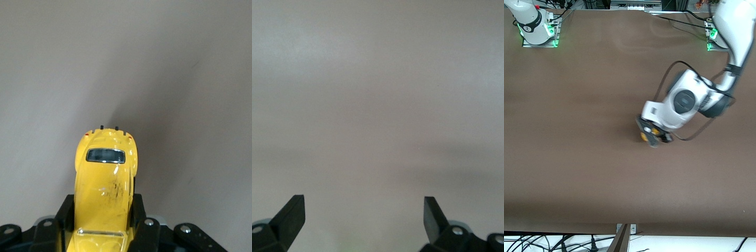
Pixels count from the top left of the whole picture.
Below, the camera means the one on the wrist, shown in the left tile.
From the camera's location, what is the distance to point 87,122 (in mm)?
275

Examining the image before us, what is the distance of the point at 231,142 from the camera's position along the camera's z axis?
314 millimetres

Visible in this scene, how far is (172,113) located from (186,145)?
52 mm

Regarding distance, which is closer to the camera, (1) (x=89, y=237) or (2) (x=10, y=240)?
(2) (x=10, y=240)

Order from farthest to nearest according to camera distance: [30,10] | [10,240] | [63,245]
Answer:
[30,10], [63,245], [10,240]

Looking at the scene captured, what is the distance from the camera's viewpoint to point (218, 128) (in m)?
0.310

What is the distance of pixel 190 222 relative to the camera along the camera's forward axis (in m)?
0.306

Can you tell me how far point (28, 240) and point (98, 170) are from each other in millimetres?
54

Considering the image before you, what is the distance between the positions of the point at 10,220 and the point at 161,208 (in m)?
0.208

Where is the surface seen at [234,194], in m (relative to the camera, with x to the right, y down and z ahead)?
(0.167, 0.106, 0.318)

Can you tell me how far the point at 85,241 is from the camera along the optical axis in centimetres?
12.8

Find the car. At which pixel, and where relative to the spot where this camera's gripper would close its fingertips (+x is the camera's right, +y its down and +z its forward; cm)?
[104, 179], offset (0.5, -3.0, -3.3)

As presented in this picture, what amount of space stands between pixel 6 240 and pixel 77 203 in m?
0.044

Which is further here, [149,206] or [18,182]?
[149,206]

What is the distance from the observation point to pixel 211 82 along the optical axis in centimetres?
30.5

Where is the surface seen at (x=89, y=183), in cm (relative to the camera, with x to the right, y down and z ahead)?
(-2.4, 3.7, 13.0)

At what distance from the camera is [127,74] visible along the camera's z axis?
0.930ft

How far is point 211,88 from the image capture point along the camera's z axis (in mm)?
305
